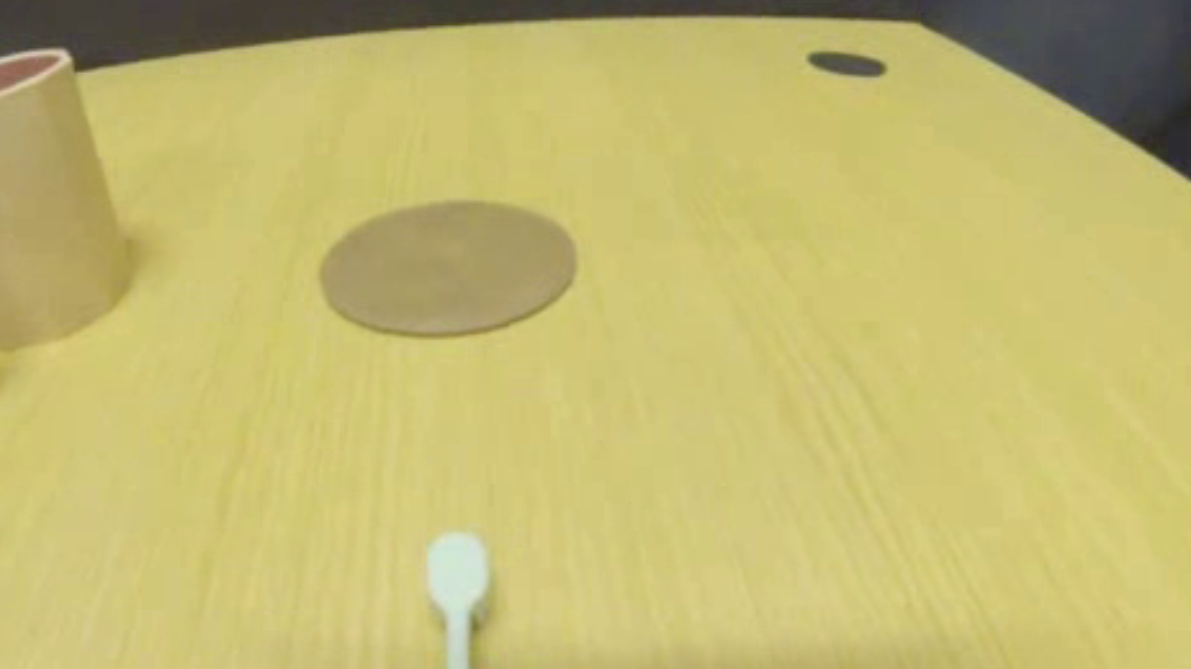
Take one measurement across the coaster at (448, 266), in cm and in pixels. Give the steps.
Real span ≈ 9.3 cm
Edges: (322, 267), (577, 267)
Apparent span = 577 - 322 = 255 px
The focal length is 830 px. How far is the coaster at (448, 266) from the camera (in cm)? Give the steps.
Depth = focal length × real span / apparent span = 830 × 9.3 / 255 = 30.3 cm
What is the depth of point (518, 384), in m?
0.24
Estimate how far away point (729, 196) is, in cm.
33.2
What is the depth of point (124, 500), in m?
0.20
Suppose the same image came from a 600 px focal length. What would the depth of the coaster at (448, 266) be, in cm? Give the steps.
Depth = focal length × real span / apparent span = 600 × 9.3 / 255 = 21.9 cm
